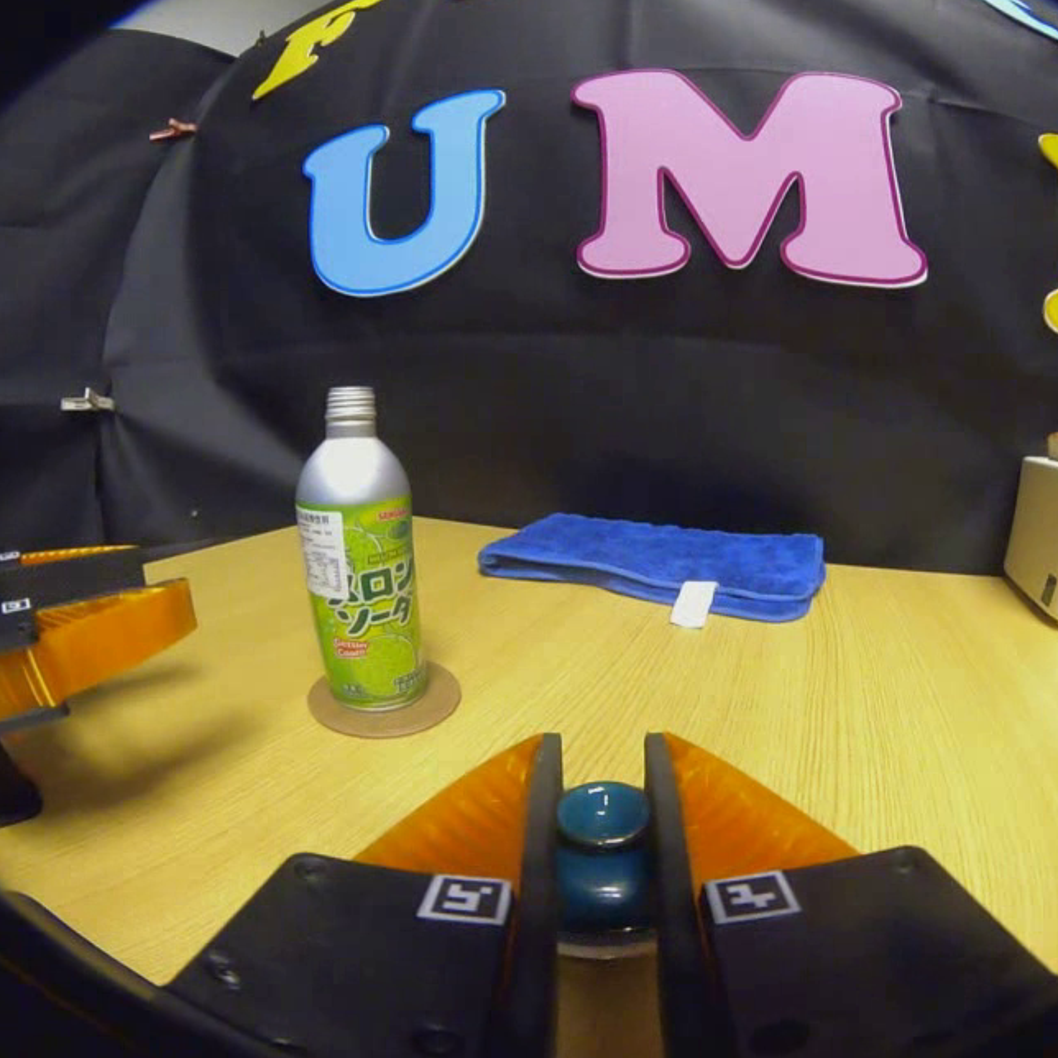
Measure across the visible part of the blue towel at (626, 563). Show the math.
Physical size ≈ 36.0 cm
Edges: (482, 551), (821, 580)
Apparent size = √((821 − 482)² + (580 − 551)²) = 340 px
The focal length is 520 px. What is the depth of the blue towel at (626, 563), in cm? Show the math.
Depth = focal length × physical size / apparent size = 520 × 36.0 / 340 = 55.1 cm
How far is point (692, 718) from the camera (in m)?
0.292
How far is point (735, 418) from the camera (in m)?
0.566
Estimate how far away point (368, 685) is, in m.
0.262
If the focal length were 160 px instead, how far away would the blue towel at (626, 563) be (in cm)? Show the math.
Depth = focal length × physical size / apparent size = 160 × 36.0 / 340 = 16.9 cm
